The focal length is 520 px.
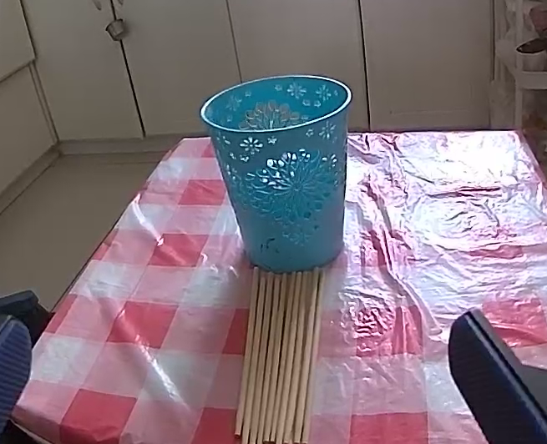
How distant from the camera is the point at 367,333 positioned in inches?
16.40

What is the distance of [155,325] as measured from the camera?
454 mm

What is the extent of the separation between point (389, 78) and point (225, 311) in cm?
109.9

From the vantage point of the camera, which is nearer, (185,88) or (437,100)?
(437,100)

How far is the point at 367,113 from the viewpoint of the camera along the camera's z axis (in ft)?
4.807

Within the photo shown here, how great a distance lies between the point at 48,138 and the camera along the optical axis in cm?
171.1

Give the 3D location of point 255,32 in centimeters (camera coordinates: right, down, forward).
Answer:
(-4.6, -53.4, 138.8)

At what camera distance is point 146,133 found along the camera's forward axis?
5.483ft

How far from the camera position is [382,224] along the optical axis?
53.8 centimetres

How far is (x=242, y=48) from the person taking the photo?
142.2 cm

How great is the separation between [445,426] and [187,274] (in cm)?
29.5

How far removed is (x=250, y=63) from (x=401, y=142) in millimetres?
887

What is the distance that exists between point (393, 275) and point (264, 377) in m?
0.160

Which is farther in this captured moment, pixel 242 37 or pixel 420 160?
pixel 242 37

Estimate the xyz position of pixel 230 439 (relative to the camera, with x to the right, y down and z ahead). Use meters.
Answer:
(-0.028, 0.156, 0.345)

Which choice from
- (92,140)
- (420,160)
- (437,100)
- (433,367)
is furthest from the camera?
(92,140)

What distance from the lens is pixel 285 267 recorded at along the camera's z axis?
491mm

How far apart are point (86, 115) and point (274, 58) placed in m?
0.705

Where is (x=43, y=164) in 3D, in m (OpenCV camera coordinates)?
(-0.827, -0.196, 1.711)

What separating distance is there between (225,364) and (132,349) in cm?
8.8

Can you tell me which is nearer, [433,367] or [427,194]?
[433,367]

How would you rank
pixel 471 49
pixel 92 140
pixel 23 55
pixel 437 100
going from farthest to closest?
pixel 92 140 → pixel 23 55 → pixel 437 100 → pixel 471 49

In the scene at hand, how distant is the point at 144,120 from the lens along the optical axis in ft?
5.386
